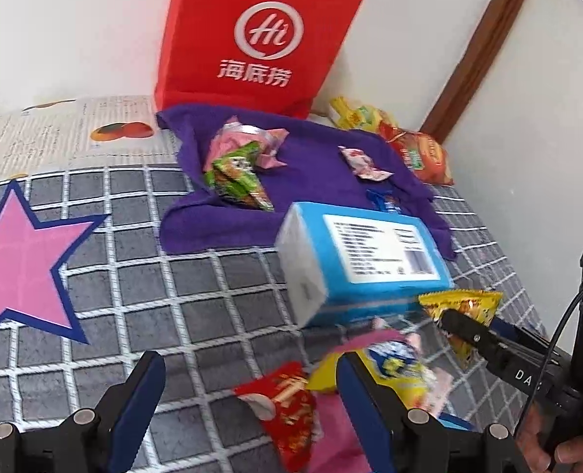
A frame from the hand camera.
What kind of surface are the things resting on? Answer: They are on a surface covered with a dark cloth that has a pale grid pattern.
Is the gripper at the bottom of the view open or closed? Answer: Open
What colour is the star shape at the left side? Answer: Pink with a dark blue edge
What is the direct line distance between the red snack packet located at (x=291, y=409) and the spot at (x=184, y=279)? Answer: 12.6 centimeters
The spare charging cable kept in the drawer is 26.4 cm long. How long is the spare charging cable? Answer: 26.4 cm
